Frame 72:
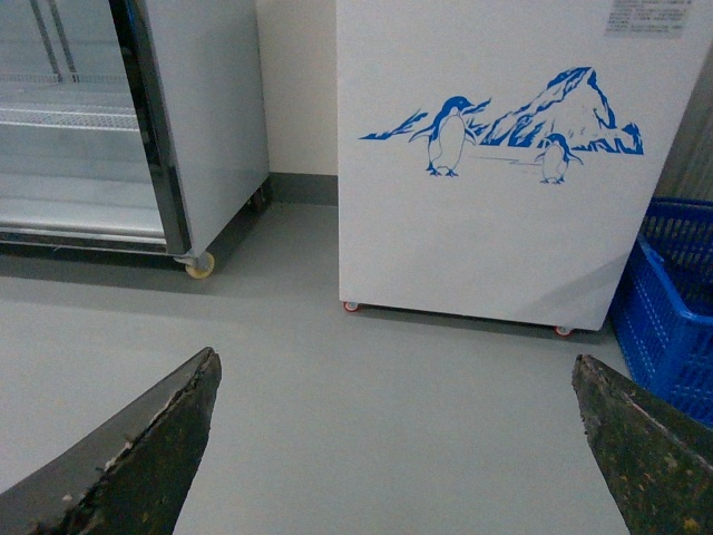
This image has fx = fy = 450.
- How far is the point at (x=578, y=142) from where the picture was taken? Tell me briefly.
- Maybe 25.5 in.
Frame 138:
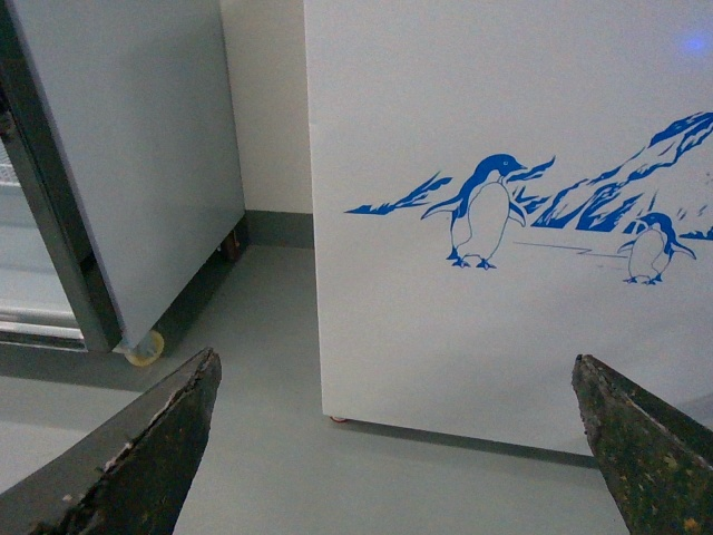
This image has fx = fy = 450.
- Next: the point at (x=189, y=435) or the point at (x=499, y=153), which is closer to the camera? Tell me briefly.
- That would be the point at (x=189, y=435).
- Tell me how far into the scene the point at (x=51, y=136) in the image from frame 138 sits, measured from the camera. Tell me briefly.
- Estimated at 20.5 in.
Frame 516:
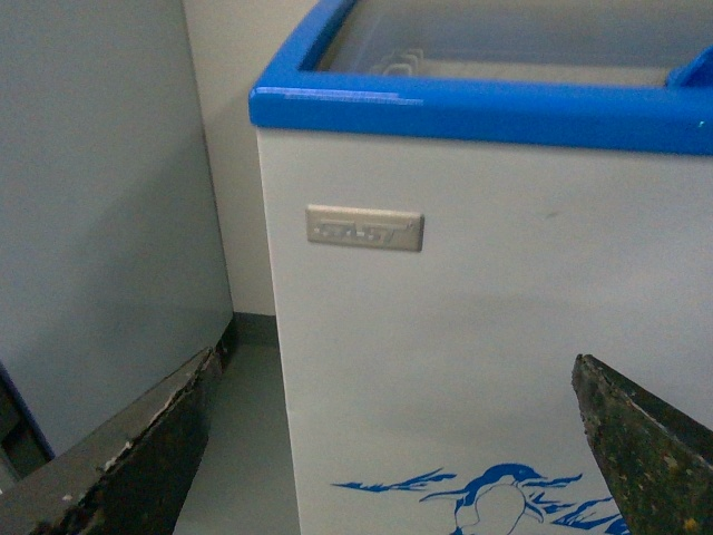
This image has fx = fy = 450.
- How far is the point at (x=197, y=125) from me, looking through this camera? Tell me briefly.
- I'd estimate 34.0 in.
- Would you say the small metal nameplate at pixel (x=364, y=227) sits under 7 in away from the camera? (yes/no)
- No
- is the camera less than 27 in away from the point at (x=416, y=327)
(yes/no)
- Yes
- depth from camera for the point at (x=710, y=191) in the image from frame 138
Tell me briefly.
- Its depth is about 14.4 in.
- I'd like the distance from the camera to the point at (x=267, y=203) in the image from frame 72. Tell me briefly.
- Looks like 56.2 in.
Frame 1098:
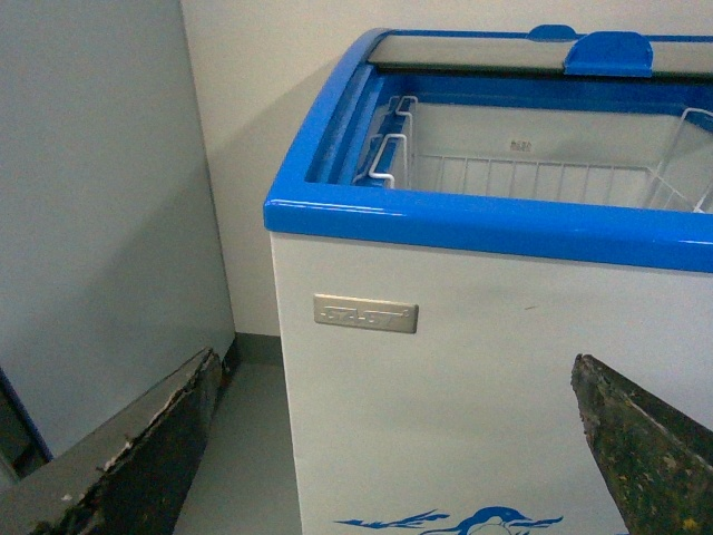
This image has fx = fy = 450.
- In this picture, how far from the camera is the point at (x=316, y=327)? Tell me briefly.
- About 12.9 in.
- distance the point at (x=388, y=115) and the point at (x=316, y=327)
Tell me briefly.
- I get 14.0 in.
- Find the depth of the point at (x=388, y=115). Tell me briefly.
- I'd estimate 22.7 in.
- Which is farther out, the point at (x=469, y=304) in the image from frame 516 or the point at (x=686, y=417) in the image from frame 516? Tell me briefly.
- The point at (x=469, y=304) in the image from frame 516 is more distant.
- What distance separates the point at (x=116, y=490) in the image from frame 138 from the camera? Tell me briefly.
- It's roughly 2.5 in from the lens.
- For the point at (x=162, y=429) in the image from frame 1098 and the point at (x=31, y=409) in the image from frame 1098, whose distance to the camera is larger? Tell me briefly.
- The point at (x=31, y=409) in the image from frame 1098.
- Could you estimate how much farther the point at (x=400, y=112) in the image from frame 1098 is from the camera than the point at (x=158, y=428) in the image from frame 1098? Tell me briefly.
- Something like 20.6 in.
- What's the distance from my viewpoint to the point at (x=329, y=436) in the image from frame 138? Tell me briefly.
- Approximately 26.9 in.
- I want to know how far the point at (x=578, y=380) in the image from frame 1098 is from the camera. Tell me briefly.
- That's 3.9 in.
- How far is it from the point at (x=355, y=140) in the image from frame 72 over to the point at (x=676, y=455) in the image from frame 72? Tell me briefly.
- About 27.2 in, straight-line.
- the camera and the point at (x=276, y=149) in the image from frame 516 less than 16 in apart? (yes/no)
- Yes
